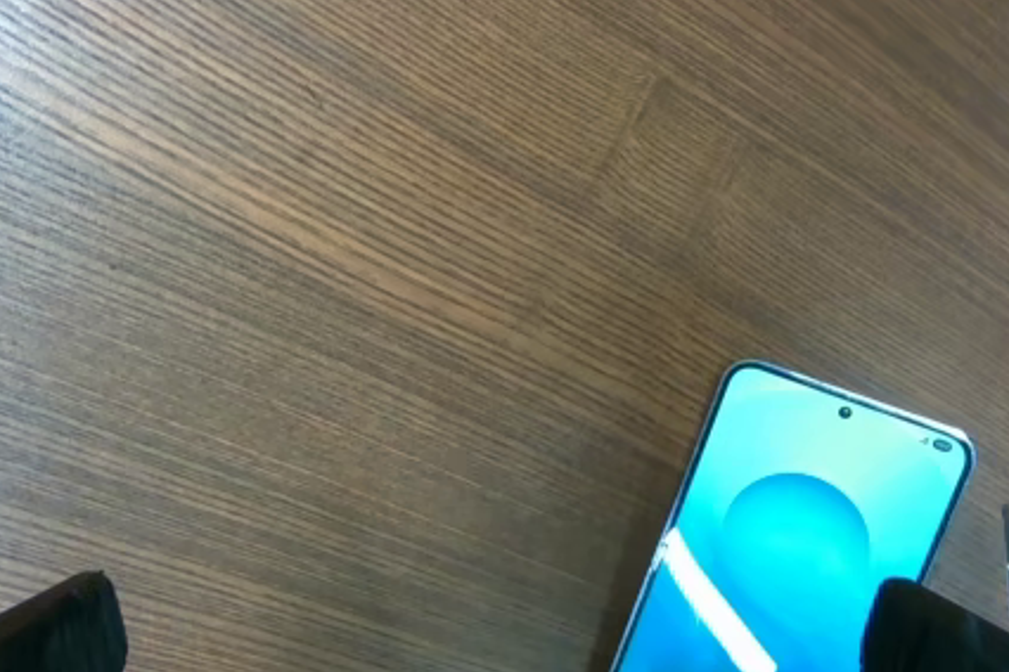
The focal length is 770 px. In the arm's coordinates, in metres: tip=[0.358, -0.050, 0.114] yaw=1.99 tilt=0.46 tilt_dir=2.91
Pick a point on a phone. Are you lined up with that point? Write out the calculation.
Phone: pixel (827, 474)
Spot straight below the gripper: (371, 421)
Error right in the picture ≈ 0.144 m
Error up in the picture ≈ -0.023 m
Picture right, in the arm's axes = (cos(yaw), sin(yaw)) = (cos(1.99), sin(1.99)) = (-0.407, 0.913)
Picture up, in the arm's axes = (-sin(yaw), cos(yaw)) = (-0.913, -0.407)
Move = error right * picture right + error up * picture up = 0.144 * (-0.407, 0.913) + (-0.023) * (-0.913, -0.407) = (-0.038, 0.141) m
Goal = tip + move = (0.358, -0.050) + (-0.038, 0.141) = (0.320, 0.091) m
Distance to move = sqrt((-0.038)^2 + 0.141^2) = 0.146 m
Lined up (within 0.02 m)? 0.146 >= 0.02, so no
